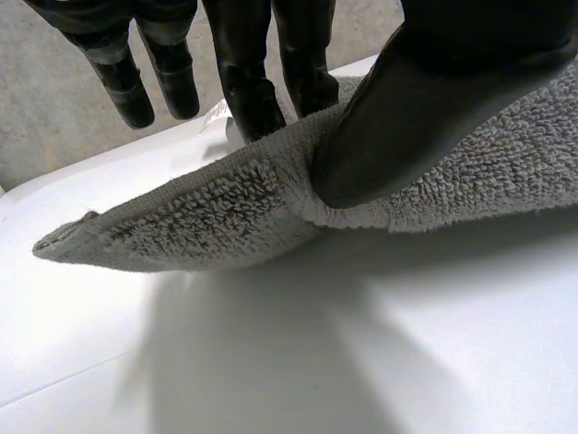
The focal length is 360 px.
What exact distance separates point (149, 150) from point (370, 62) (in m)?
0.43

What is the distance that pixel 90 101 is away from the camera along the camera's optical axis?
596 millimetres

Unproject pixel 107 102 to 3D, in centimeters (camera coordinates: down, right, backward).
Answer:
(-19.0, -30.3, -60.4)

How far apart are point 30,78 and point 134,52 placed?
0.524 feet

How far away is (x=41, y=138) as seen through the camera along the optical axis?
0.59m

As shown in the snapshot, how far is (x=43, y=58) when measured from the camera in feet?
1.82

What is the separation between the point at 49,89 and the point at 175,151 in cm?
26.3

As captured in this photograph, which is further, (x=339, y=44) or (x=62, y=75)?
(x=339, y=44)

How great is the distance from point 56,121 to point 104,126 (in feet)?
0.23

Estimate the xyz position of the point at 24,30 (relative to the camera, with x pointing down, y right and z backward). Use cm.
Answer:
(-27.5, -38.9, -53.5)

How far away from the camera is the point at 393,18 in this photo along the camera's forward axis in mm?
698

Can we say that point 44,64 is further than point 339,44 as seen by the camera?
No

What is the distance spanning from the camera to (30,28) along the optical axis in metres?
0.54

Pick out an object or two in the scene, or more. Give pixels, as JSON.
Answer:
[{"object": "towel", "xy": [227, 210]}]

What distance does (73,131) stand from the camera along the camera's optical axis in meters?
0.60

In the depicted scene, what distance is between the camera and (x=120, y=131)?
62.7cm

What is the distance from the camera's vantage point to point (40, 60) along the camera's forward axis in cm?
55.5
